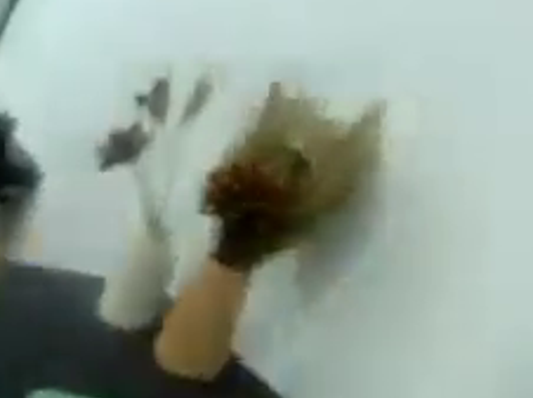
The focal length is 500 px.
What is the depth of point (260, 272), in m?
0.689
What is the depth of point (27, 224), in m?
1.222
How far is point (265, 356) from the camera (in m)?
0.662
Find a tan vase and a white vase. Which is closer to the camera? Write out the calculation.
Tan vase: pixel (192, 347), depth: about 54.4 cm
White vase: pixel (135, 295), depth: about 60.0 cm
Compare the depths: 54.4 < 60.0
Answer: tan vase
